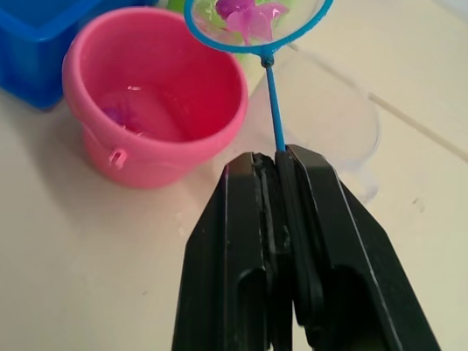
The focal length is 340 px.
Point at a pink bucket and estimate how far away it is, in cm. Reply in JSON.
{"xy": [157, 99], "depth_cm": 27.7}
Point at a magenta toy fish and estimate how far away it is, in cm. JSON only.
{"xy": [245, 17], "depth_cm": 18.1}
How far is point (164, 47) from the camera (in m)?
0.243
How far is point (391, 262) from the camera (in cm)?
5.9
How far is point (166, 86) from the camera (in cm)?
27.2
